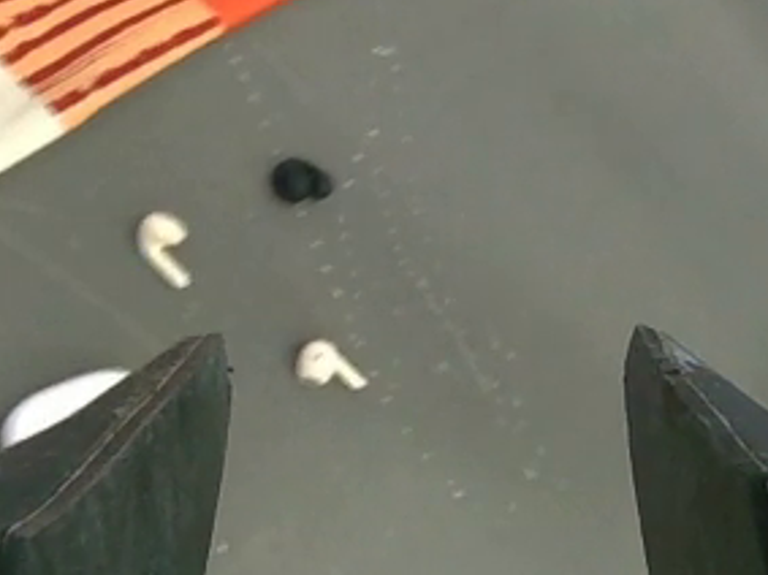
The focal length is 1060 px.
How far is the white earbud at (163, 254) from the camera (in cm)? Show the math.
Real size ~ 2.7 cm
Edge pixels: (161, 212), (165, 280)
Size in the image = sqrt((165 - 161)**2 + (280 - 212)**2) = 68 px
Distance from the camera = focal length * real size / size in the image = 1060 * 2.7 / 68 = 42.1 cm
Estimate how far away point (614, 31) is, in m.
0.640
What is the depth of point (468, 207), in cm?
52.7
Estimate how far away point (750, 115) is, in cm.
68.1
